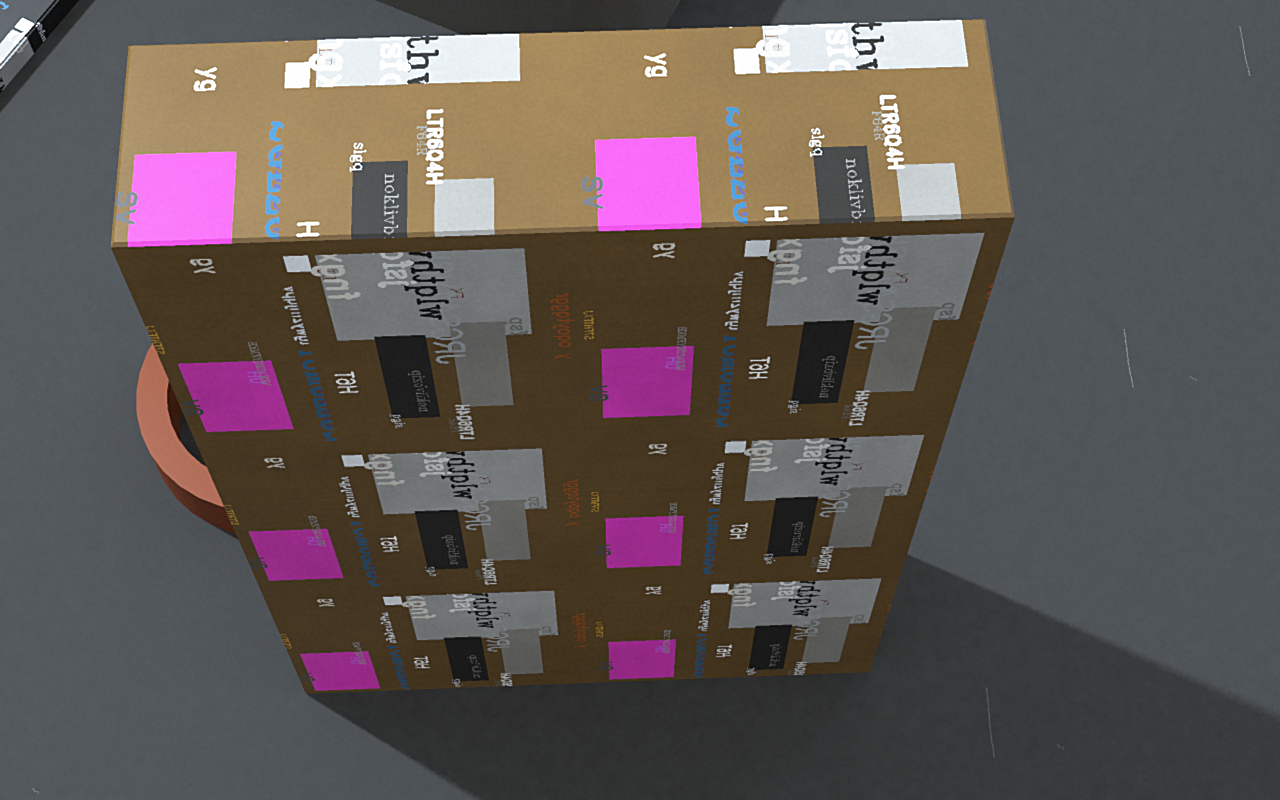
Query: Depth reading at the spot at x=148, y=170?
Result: 446 millimeters
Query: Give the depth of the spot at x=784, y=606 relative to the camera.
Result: 648 millimeters
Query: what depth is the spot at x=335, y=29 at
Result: 834 millimeters
